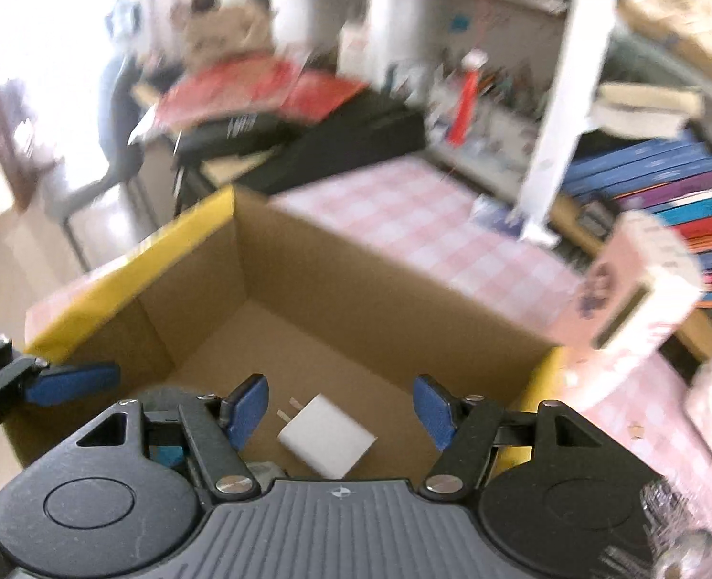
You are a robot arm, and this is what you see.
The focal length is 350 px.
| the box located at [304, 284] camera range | 0.255 meters |
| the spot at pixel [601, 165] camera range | 0.379 meters |
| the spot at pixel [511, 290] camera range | 0.358 meters |
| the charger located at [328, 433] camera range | 0.216 meters |
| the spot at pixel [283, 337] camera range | 0.294 meters |
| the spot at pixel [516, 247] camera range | 0.408 meters |
